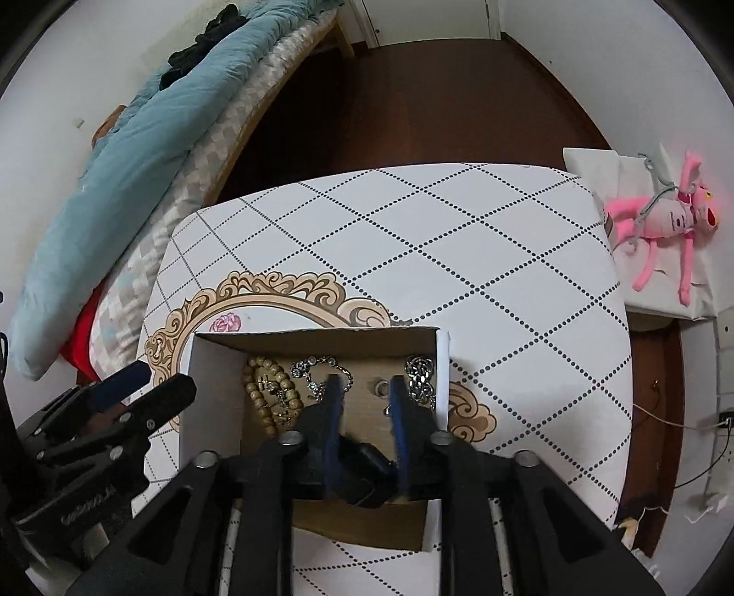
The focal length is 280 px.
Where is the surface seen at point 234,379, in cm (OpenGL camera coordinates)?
(-11.5, -6.0, -22.5)

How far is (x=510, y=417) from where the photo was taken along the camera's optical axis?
0.569 feet

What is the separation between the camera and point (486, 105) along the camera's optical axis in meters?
0.869

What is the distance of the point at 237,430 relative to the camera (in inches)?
8.63

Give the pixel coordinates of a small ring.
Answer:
(381,389)

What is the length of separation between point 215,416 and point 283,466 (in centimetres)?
16.8

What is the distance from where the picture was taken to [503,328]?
19.5 centimetres

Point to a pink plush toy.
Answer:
[670,220]

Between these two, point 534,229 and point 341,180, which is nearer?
point 534,229

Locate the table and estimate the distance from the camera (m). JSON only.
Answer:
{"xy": [482, 239], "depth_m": 0.222}

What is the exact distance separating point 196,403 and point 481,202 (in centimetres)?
29.6

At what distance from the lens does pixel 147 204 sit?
368 mm

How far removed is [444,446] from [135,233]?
55.4cm

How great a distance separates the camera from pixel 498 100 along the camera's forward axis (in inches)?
33.94

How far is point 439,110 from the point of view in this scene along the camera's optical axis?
91.6 cm

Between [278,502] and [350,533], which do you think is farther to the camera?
[350,533]

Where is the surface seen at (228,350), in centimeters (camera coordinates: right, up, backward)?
(-11.7, -3.3, -22.1)

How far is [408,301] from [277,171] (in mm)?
1066

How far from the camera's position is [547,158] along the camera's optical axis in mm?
724

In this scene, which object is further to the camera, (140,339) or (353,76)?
(353,76)
